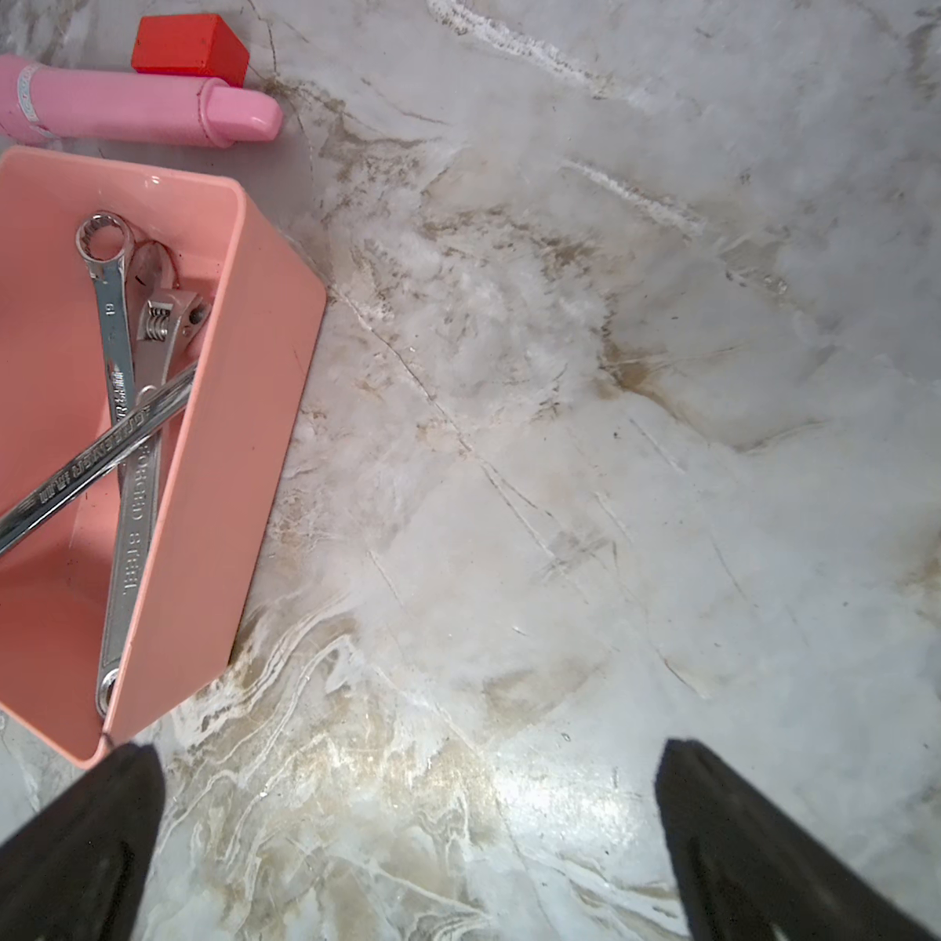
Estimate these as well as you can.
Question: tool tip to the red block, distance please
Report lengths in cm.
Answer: 35.3 centimetres

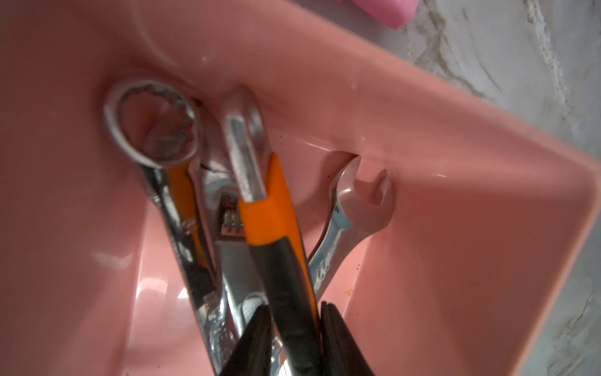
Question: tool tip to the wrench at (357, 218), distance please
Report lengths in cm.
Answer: 5.8 centimetres

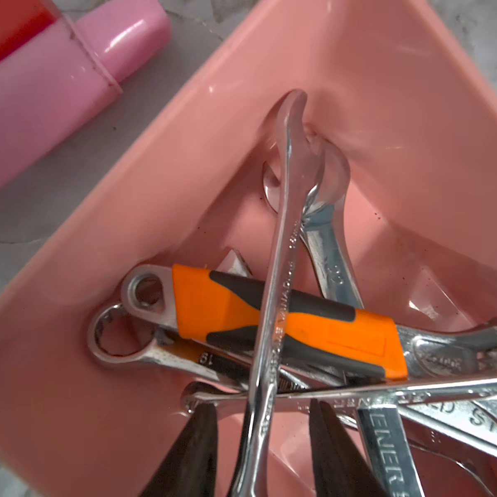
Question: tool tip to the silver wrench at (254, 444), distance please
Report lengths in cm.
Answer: 1.0 centimetres

